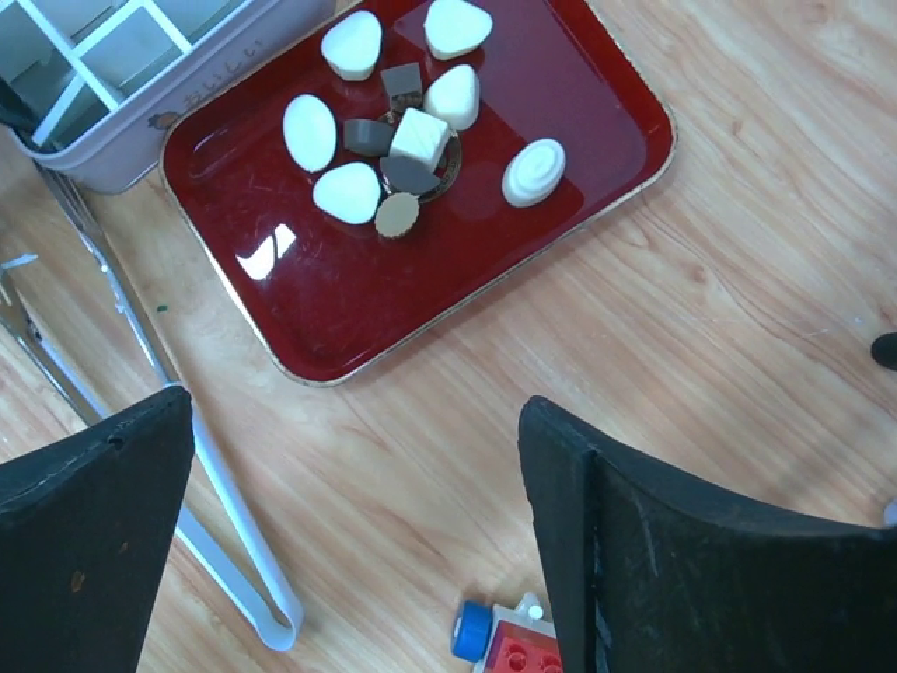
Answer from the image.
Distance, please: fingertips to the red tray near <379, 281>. 0.183 m
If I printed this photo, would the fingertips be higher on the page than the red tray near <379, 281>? no
